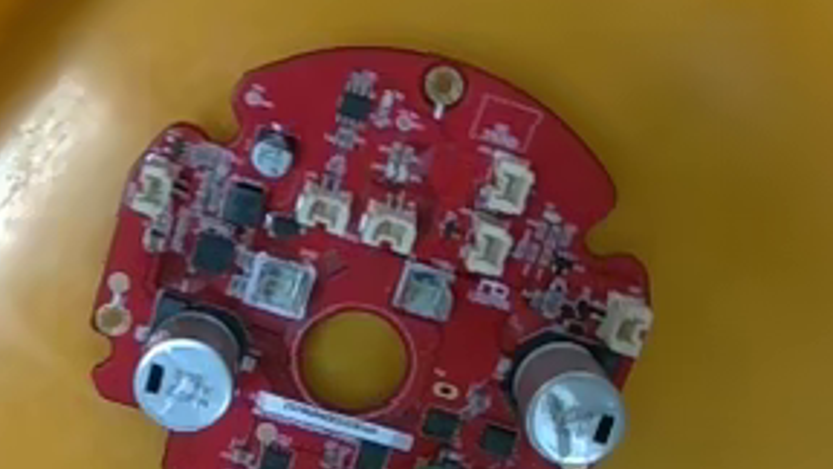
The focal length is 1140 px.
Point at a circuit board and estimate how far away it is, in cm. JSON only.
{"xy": [470, 221], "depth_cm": 19.1}
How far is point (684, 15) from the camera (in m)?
0.200
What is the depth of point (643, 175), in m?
0.202
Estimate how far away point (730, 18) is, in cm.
19.9
